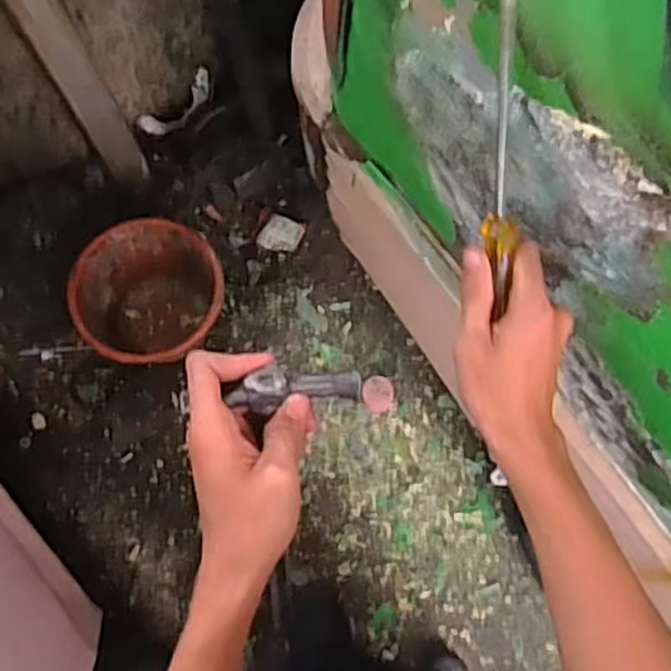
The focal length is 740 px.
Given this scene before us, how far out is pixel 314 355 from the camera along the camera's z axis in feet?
5.011

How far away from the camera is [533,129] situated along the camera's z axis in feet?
1.479

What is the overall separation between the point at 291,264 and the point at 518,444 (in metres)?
1.149

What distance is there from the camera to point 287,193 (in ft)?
5.242

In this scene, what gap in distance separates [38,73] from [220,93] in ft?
1.249

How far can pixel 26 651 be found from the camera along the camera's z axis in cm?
80.8

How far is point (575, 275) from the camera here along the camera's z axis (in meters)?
0.510

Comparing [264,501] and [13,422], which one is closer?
[264,501]

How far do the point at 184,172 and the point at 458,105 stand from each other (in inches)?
45.23

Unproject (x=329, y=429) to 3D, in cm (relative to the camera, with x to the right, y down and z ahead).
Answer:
(-1.2, 18.6, 146.9)

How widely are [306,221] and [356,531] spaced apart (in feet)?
2.133

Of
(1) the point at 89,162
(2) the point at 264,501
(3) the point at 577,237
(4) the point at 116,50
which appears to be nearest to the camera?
(2) the point at 264,501

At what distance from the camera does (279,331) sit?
153.5cm

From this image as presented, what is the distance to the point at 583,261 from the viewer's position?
0.489m

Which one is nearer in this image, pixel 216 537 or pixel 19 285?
pixel 216 537

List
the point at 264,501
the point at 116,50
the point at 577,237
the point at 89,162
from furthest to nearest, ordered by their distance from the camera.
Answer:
1. the point at 89,162
2. the point at 116,50
3. the point at 577,237
4. the point at 264,501

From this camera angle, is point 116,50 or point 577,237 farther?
point 116,50

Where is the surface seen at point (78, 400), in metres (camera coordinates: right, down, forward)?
(-0.518, 0.132, 1.491)

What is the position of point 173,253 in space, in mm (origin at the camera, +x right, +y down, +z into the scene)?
(-330, -166, 1509)

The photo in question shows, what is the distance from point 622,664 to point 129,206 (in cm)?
145.2

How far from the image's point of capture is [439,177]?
606mm

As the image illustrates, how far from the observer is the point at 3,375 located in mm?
1493

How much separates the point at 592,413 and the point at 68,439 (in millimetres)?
1124
